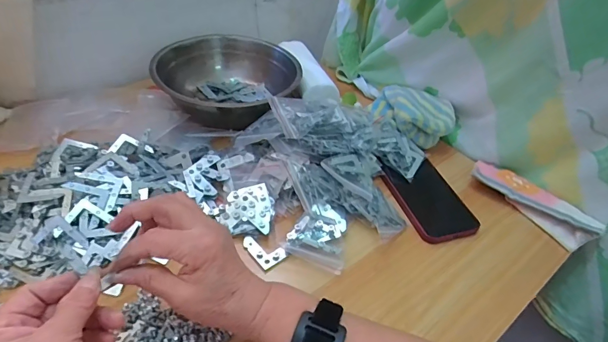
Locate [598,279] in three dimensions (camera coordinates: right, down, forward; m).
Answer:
(0.367, 0.135, 0.476)

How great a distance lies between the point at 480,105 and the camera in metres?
0.56

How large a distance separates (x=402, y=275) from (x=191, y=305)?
22.8cm

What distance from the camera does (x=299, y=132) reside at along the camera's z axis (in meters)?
0.45

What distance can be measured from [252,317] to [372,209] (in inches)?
8.16

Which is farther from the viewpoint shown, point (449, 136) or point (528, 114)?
point (449, 136)

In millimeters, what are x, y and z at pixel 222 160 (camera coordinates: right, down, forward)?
(-102, -13, 474)

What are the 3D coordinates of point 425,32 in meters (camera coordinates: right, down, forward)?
(0.175, -0.198, 0.548)

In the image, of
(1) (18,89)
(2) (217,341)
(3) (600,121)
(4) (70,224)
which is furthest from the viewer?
(1) (18,89)

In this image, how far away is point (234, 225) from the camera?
1.370 feet

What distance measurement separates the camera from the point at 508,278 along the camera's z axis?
0.43m

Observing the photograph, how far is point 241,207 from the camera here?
42.5 cm

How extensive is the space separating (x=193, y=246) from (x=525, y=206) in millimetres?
419

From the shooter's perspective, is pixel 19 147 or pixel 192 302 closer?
pixel 192 302

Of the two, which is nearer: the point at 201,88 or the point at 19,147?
the point at 19,147

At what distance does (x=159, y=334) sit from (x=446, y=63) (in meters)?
0.51

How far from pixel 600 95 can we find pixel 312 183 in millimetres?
342

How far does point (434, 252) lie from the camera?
43.3 centimetres

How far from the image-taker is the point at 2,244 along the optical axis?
1.222ft

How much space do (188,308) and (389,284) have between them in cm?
21.1

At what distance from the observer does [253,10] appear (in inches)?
28.28

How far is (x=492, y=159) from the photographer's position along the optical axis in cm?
54.9

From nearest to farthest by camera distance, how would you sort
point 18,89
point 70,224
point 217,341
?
point 217,341, point 70,224, point 18,89
